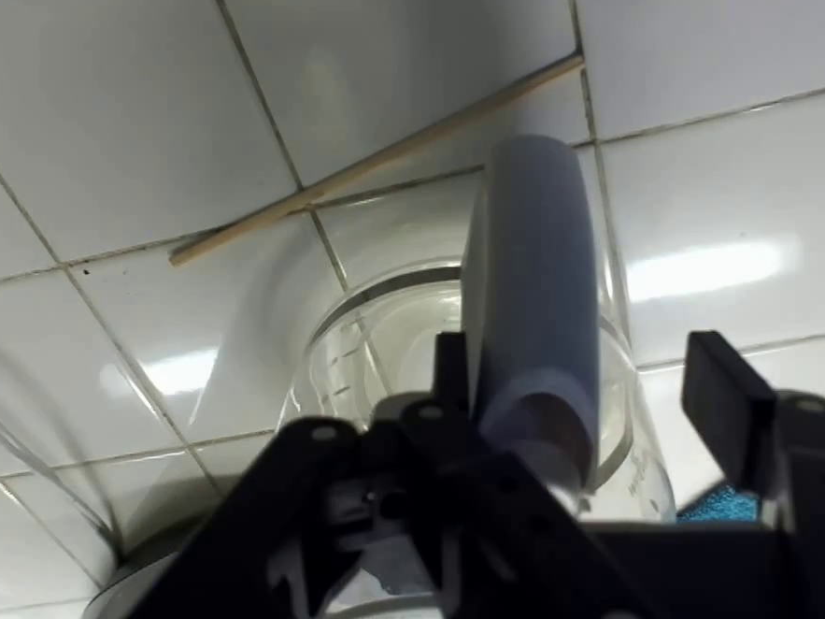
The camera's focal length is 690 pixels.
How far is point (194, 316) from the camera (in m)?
0.300
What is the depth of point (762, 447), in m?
0.130
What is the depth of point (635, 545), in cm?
9.2
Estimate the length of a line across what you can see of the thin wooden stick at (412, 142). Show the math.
Real size ≈ 18.1 cm
Edge pixels: (171, 263), (582, 58)
Size in pixels = √((582 - 171)² + (263 - 58)²) = 459 px
